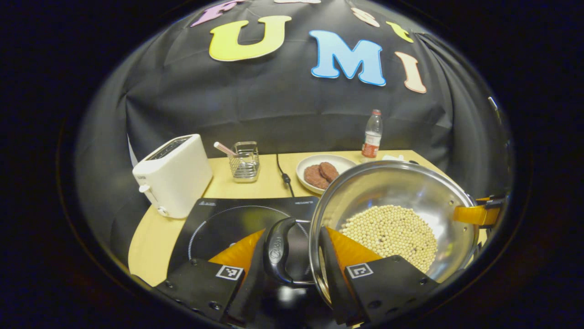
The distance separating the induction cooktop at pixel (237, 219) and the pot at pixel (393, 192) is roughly 29.0 cm.
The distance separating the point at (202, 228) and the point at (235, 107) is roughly 48.2 cm.
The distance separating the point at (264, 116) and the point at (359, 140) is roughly 43.8 cm.
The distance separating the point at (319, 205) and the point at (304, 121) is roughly 48.2 cm.
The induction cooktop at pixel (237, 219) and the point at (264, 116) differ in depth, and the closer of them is the induction cooktop at pixel (237, 219).
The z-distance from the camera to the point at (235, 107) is 48.8 cm.
